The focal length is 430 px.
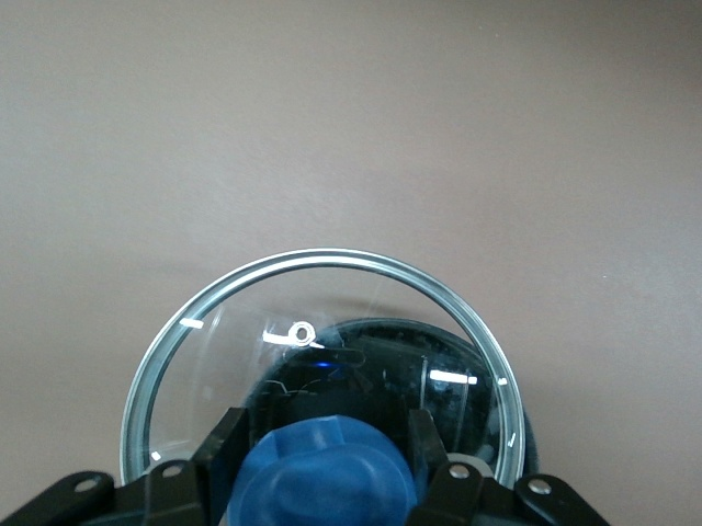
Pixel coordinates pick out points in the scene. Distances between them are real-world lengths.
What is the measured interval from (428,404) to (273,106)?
0.24 meters

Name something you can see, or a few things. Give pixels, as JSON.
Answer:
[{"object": "lid", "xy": [242, 330]}]

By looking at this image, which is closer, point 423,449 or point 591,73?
point 423,449

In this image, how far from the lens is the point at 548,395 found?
0.32 metres

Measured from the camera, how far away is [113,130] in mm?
311

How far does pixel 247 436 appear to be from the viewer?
0.512 ft

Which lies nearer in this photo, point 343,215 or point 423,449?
point 423,449

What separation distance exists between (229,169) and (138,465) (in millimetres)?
206

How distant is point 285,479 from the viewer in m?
0.14

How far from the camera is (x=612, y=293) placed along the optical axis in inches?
12.69

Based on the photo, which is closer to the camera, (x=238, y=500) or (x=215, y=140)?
(x=238, y=500)

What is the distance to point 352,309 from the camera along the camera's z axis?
1.036ft

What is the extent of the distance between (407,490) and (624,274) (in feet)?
0.90

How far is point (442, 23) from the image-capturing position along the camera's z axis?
324 millimetres

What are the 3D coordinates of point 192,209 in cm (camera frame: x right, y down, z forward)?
(-11.9, -4.3, 31.1)

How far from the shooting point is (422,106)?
1.054 feet

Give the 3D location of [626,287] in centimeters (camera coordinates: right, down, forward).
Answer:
(20.9, 1.5, 32.3)

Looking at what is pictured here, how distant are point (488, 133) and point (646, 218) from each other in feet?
0.46
